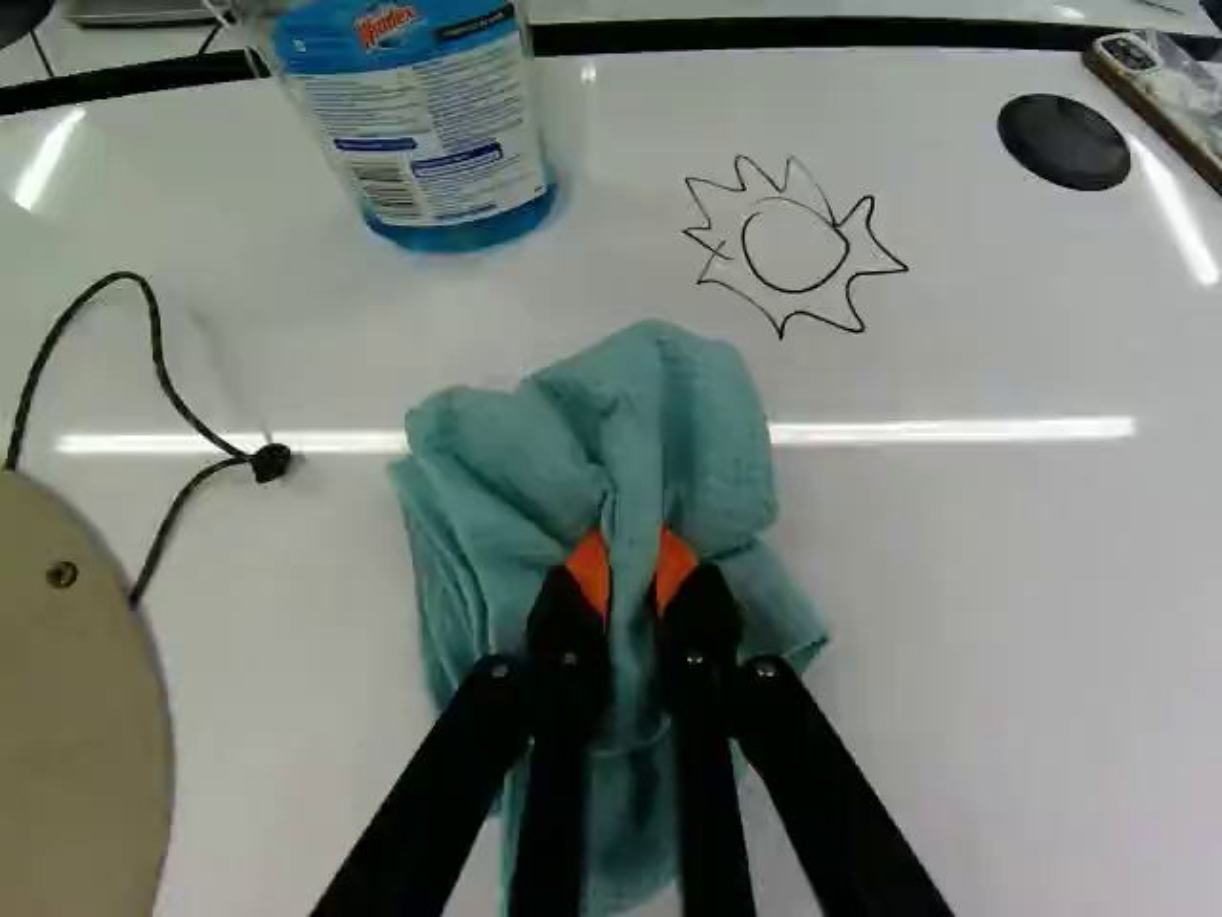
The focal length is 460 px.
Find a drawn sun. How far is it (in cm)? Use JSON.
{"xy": [795, 251], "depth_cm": 26.6}
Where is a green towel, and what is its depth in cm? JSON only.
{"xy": [661, 421], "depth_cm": 16.2}
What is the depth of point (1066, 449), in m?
0.23
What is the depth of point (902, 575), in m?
0.21
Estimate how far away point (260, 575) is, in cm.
21.1
